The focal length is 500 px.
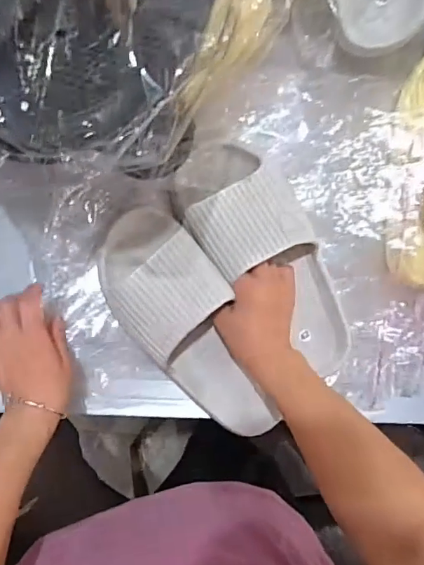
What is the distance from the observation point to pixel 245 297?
0.49m

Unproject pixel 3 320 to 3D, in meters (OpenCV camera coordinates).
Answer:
(-0.193, 0.036, 0.430)

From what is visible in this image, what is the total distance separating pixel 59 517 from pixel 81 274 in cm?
45.0

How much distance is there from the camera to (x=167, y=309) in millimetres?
475

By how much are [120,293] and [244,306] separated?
12.4 centimetres

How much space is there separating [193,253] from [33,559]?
1.078ft

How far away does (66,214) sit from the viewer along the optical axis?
0.50m

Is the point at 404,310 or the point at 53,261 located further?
the point at 404,310

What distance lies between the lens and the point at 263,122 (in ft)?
1.81

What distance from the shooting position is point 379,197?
0.56 m

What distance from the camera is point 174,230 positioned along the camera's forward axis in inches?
20.11

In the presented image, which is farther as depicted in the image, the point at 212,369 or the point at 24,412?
the point at 212,369

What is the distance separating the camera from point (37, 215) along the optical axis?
1.654ft

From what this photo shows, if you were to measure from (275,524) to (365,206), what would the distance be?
0.33m

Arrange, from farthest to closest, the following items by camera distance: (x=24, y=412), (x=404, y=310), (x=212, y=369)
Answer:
1. (x=404, y=310)
2. (x=212, y=369)
3. (x=24, y=412)

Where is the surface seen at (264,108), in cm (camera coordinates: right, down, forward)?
(4.7, -17.5, 55.3)

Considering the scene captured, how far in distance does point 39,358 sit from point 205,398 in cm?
18.7

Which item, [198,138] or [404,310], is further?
[404,310]

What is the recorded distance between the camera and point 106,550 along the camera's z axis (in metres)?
0.39

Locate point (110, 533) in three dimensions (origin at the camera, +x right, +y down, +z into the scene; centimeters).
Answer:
(-9.0, 22.0, 40.4)

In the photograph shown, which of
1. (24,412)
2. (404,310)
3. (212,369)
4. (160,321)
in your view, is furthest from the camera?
(404,310)

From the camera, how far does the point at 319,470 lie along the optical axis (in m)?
0.41

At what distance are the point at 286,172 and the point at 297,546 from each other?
36.6cm
